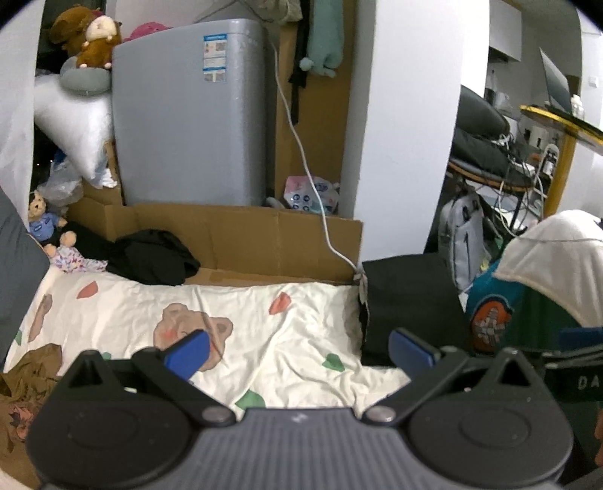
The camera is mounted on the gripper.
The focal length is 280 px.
Looking through the camera, the point at <436, 301> is about 621 mm away.
Of the pair the crumpled black garment at pixel <156, 258> and the folded black garment at pixel <408, 301>, the one farther out is the crumpled black garment.
Measured from the camera, the cardboard at pixel <245, 234> is 775 mm away.
The image puts the cream bedsheet at pixel <263, 320> at a depth of 677 mm.
The image puts the point at <474, 342> at a depth of 576 mm.
